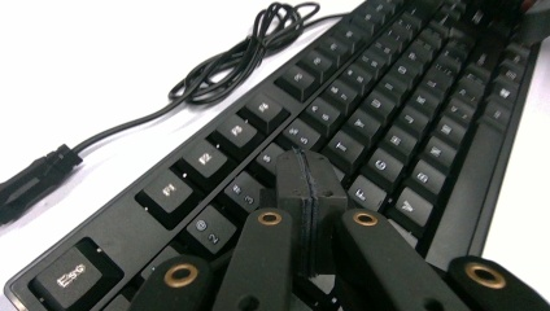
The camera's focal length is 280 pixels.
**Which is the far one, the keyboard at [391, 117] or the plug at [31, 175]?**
keyboard

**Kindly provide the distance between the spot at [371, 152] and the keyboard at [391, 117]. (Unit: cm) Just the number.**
2.7

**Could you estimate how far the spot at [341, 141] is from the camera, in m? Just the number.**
0.131

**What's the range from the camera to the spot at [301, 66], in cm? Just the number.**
15.7

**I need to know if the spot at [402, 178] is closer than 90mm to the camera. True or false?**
False.

